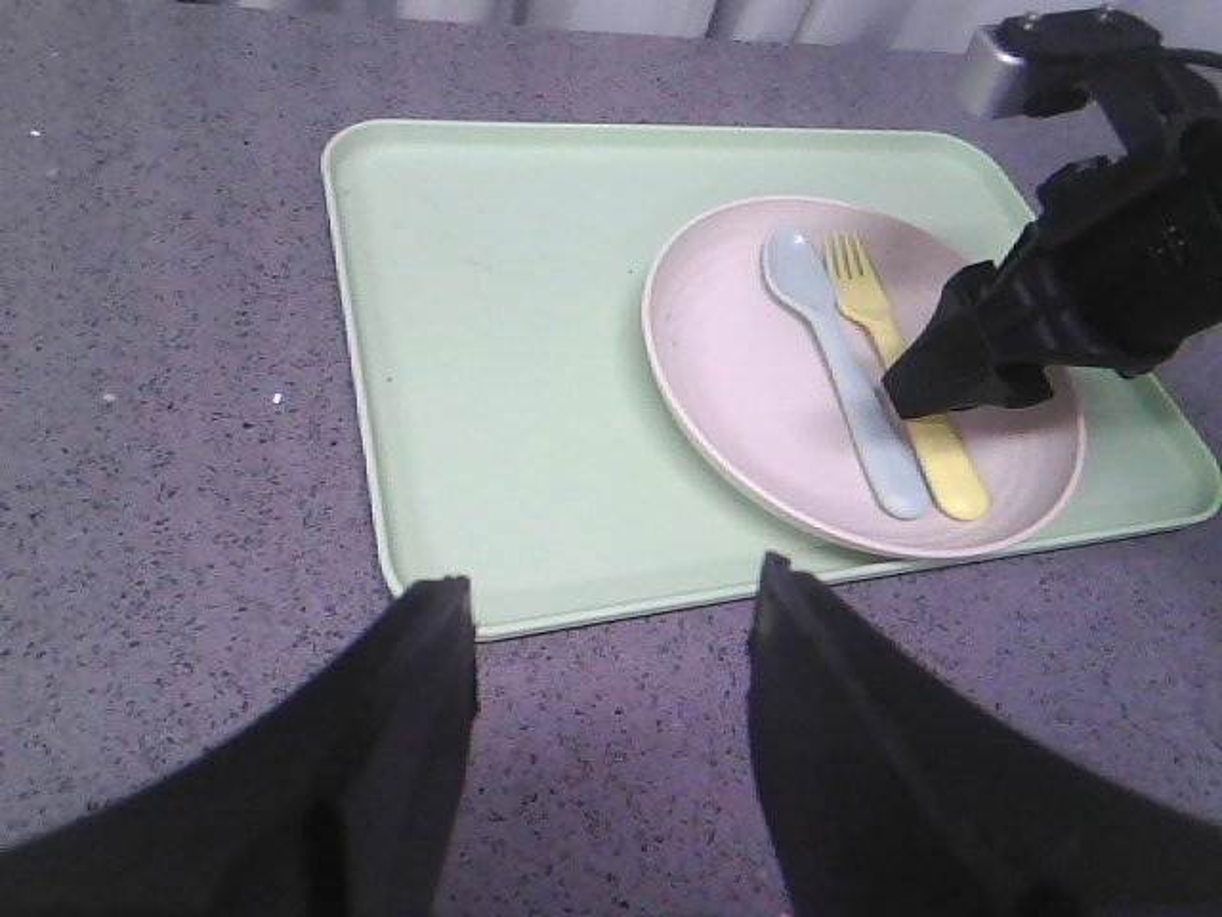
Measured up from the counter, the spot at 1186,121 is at seventeen centimetres.
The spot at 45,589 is zero centimetres above the counter.
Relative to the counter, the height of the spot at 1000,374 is eight centimetres.
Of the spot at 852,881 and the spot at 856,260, the spot at 856,260 is lower.
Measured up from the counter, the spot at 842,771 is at twenty-two centimetres.
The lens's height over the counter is thirty centimetres.
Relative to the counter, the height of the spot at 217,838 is twenty-three centimetres.
